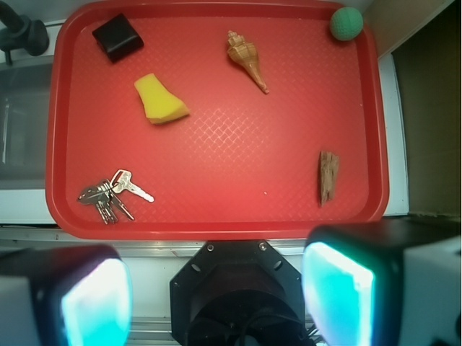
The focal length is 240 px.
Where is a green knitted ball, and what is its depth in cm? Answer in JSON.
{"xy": [346, 24], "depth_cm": 28.7}
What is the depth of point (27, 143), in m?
0.31
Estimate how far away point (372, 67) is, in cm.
29.9
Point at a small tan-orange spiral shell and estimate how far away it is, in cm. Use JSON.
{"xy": [247, 59], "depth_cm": 29.8}
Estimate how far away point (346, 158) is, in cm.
30.2
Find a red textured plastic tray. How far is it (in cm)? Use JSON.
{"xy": [216, 144], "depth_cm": 30.2}
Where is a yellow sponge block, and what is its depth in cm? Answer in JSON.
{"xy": [160, 101], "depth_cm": 28.5}
